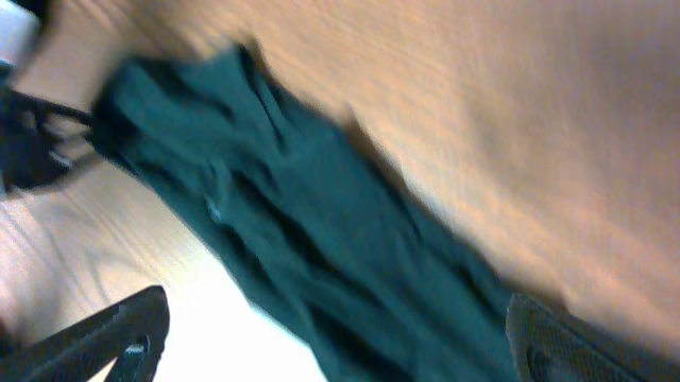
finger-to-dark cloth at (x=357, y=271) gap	6 inches
